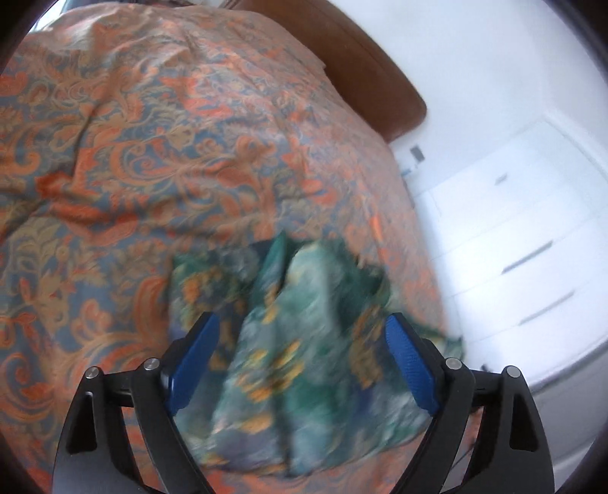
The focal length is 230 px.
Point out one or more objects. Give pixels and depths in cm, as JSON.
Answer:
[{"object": "brown wooden headboard", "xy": [364, 76], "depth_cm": 126.3}, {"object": "orange-patterned bedspread", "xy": [152, 151], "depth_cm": 23.9}]

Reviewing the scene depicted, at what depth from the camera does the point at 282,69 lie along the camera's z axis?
814mm

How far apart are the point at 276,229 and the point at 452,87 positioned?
6.797 ft

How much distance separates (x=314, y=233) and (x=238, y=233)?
0.540 ft

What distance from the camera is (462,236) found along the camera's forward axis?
1.74m

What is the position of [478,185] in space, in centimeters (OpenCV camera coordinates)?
(174.3, -65.6, 177.4)

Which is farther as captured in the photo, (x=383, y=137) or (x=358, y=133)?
(x=383, y=137)

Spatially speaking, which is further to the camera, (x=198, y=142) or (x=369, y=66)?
(x=369, y=66)

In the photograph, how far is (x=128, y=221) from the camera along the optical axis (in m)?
0.19

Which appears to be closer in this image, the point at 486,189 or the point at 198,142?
the point at 198,142

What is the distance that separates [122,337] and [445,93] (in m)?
2.27

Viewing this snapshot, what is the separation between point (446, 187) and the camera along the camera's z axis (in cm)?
205.2

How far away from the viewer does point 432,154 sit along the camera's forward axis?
1.85 metres

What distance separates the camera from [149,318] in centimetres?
17.3

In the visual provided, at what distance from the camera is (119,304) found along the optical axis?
15.4cm

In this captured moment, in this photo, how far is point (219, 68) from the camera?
455 millimetres

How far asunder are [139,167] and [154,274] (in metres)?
0.14

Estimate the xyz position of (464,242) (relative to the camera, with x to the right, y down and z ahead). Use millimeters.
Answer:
(1425, -77, 1698)
